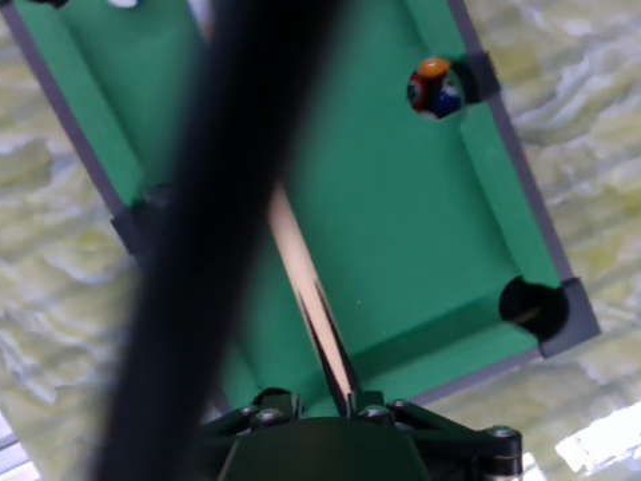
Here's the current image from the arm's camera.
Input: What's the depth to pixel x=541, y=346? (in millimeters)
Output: Its depth is about 365 mm.
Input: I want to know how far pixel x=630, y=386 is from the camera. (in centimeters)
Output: The depth is 45.3 cm.
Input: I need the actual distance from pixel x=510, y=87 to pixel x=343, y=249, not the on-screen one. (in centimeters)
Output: It's about 16.2 cm.
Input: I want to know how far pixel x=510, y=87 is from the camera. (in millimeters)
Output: 410 mm, roughly.
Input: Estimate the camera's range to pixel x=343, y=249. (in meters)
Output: It's 0.374 m away.
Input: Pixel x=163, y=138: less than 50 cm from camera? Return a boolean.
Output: true
